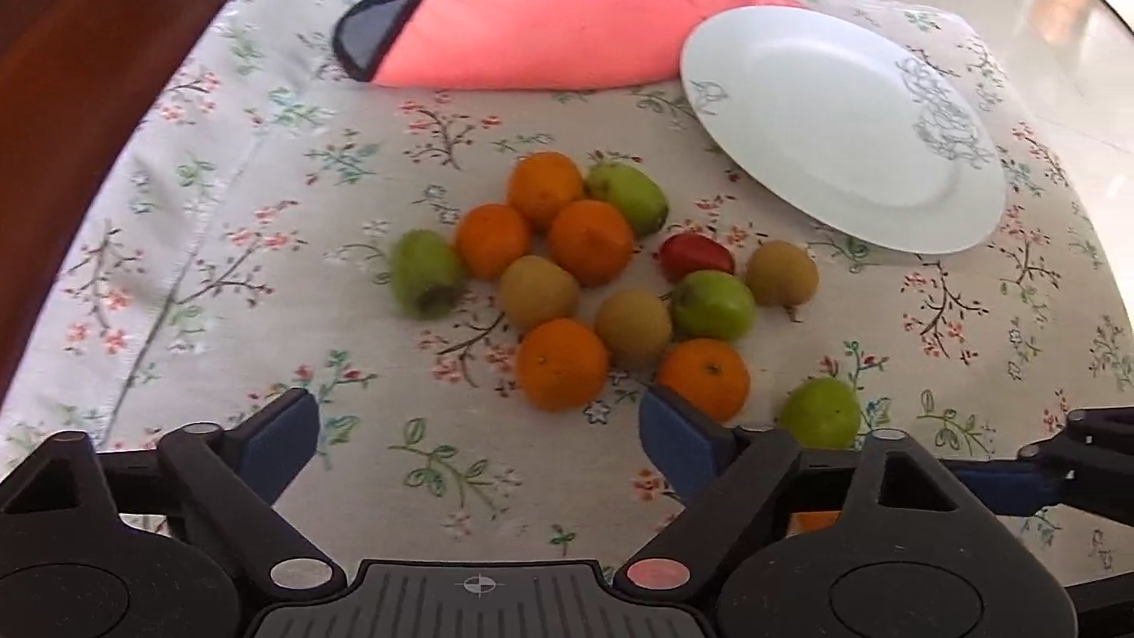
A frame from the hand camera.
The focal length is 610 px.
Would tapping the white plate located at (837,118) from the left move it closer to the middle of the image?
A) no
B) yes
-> A
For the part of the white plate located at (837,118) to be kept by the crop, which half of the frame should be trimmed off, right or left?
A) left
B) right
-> A
